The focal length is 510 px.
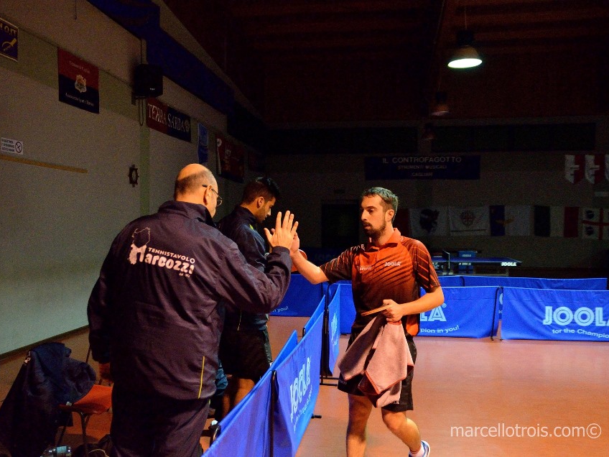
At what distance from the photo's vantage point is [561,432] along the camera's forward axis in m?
4.30

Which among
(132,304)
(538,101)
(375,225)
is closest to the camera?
(132,304)

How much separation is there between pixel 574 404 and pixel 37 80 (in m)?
7.29

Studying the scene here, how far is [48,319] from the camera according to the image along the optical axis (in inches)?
280

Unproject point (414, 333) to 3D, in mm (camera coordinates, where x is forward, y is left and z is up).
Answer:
(3086, -653, -624)

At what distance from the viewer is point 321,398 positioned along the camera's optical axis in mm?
5021

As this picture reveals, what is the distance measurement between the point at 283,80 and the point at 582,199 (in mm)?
10943

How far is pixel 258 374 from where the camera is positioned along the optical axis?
3.40m

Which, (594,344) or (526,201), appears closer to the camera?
(594,344)

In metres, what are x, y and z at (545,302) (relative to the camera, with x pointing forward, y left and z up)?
(7.58, -3.51, -1.08)

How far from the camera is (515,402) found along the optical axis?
16.5ft

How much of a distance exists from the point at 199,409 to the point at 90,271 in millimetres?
6814

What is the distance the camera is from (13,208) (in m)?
6.37

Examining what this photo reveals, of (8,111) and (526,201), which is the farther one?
(526,201)

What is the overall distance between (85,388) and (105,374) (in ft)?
4.10

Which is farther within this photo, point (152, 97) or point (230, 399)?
point (152, 97)

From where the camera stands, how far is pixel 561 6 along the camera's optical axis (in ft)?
40.4

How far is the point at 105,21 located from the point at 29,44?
6.29 ft

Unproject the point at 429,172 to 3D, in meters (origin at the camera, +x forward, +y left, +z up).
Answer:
(18.20, -4.40, 1.96)

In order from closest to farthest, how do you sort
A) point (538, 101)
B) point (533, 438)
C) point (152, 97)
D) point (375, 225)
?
point (375, 225), point (533, 438), point (152, 97), point (538, 101)

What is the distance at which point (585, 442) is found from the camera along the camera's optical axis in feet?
13.5

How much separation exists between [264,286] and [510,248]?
17613mm

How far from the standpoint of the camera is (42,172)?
6848 millimetres
